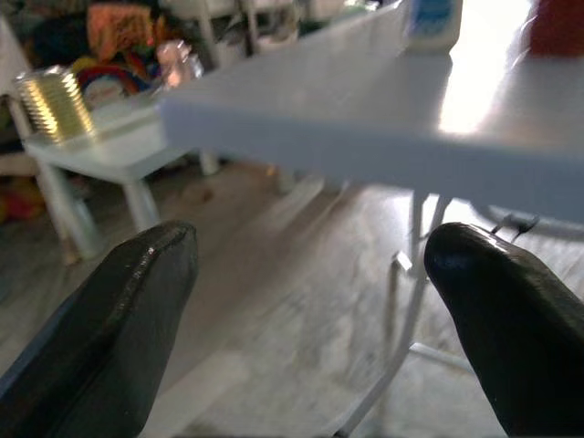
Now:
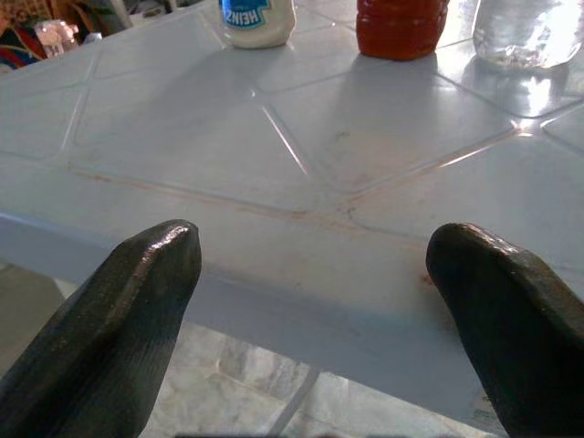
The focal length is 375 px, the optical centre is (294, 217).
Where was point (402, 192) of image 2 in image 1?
out of view
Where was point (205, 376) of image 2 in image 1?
[283, 362]
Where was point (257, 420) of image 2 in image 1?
[334, 404]
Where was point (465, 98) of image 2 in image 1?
out of view
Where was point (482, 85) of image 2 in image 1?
out of view
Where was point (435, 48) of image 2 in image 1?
out of view
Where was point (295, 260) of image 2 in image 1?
out of view
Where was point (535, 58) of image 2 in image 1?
out of view
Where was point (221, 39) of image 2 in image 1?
[394, 47]
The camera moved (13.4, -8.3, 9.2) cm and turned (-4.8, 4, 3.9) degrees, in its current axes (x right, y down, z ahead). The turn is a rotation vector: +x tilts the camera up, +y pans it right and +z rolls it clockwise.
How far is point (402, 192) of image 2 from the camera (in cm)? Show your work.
Same point in image 1: out of view, so can't triangulate
Depth by eye ~ 13.9 cm
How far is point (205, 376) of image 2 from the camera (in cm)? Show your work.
Same point in image 1: (283, 362)
Lens distortion: small
With the camera's turn undone = (283, 362) rotated by (4.8, -4, -3.9) degrees = (266, 329)
Shift in x = 266 - 205 = 61 px
Pixels from centre = 266 - 294 = -28 px
Depth = (focal length * move right - pixels from centre * move ahead) / shift = (375 * 13.4 - (-28) * 9.2) / 61 = (5025 - (-257.6)) / 61 = 5282.6 / 61 = 86.6 cm
